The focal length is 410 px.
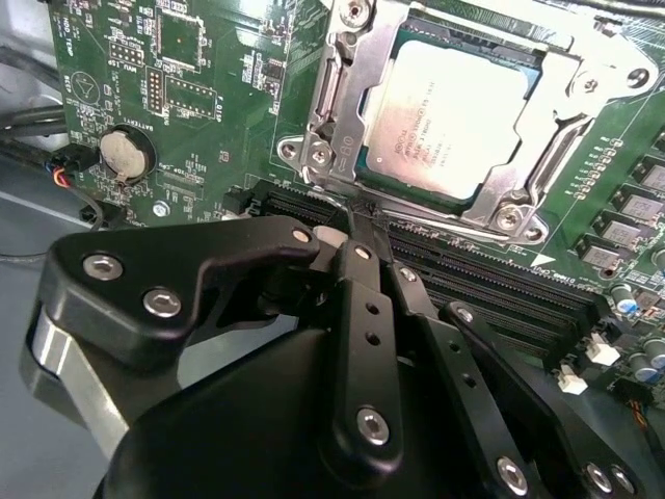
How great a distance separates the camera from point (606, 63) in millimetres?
113

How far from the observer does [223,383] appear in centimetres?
6.7

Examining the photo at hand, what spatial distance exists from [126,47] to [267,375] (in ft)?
0.44

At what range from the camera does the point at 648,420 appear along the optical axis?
0.17m

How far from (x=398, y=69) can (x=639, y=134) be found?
0.07 m

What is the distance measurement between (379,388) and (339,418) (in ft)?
0.04

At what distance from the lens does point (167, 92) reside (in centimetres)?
15.2

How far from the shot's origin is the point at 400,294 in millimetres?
113

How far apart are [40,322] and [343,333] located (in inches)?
2.12

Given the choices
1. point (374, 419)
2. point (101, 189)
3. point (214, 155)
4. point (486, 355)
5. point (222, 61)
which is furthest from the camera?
point (101, 189)

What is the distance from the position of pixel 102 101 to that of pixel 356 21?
0.11 m

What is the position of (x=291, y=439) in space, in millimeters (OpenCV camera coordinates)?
(-6, 29, 63)

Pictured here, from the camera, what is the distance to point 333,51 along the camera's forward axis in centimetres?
12.5

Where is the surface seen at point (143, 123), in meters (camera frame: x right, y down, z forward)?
(-0.074, -0.049, 0.162)

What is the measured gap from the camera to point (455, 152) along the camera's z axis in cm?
13.1

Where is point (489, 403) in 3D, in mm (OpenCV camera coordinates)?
(31, 31, 80)

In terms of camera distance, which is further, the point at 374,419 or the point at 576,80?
the point at 576,80

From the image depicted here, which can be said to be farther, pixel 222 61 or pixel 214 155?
pixel 214 155

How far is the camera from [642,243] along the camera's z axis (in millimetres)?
141

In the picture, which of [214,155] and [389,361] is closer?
[389,361]

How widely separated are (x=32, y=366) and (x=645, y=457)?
20.7 centimetres

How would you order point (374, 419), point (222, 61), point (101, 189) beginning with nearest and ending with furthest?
point (374, 419)
point (222, 61)
point (101, 189)

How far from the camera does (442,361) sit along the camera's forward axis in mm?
87
